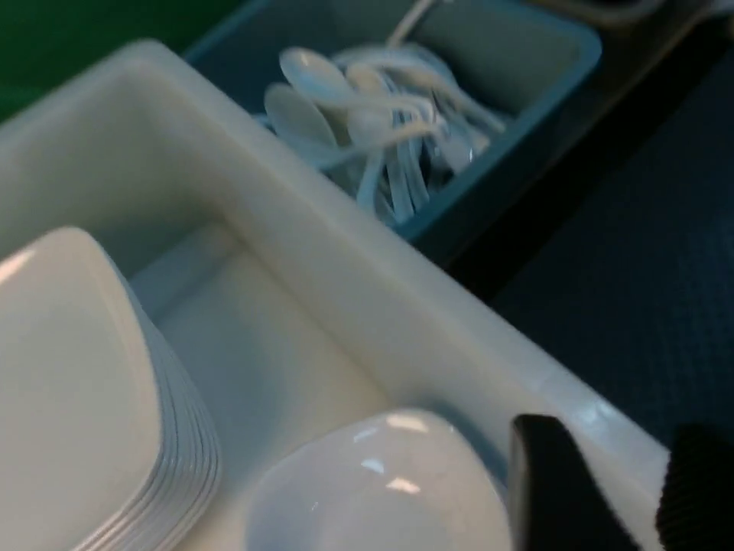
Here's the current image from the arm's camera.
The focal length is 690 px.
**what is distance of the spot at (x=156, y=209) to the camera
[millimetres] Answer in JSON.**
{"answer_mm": 571}

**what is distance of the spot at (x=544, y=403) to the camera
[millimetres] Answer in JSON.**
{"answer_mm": 282}

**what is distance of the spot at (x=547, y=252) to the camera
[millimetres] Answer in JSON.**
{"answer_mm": 508}

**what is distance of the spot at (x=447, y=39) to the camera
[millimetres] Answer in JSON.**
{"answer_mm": 597}

